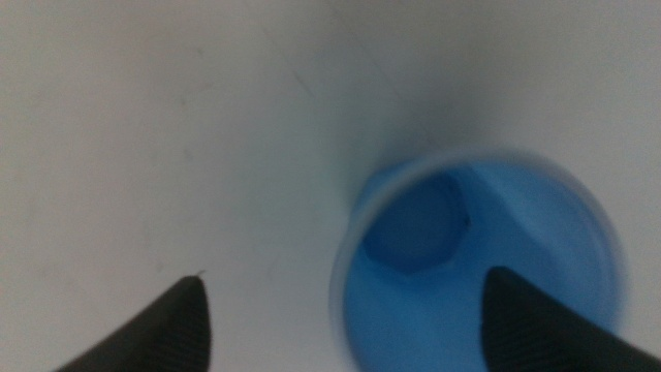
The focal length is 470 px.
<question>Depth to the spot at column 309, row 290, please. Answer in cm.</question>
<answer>Roughly 19.4 centimetres</answer>
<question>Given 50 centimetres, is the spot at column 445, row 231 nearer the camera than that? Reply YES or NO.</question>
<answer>YES</answer>
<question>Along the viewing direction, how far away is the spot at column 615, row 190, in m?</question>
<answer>Roughly 0.189 metres</answer>
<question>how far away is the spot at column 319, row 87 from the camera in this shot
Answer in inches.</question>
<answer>Roughly 6.8 inches</answer>
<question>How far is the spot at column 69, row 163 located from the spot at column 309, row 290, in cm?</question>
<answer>Roughly 10.4 centimetres</answer>
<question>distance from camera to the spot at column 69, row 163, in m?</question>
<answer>Roughly 0.177 metres</answer>
